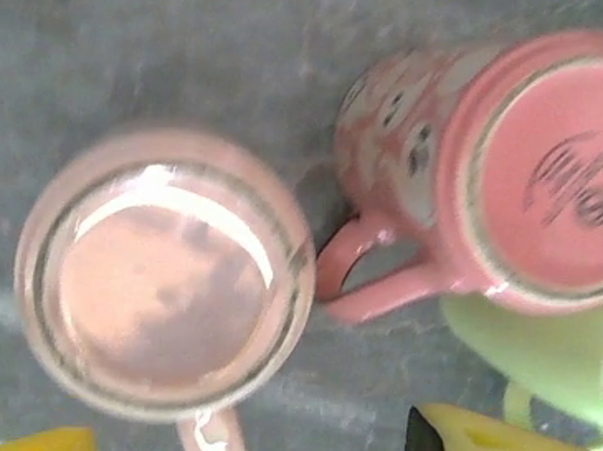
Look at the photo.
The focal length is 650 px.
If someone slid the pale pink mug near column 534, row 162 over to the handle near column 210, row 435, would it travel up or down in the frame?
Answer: Down
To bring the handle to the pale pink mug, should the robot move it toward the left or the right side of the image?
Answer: Right
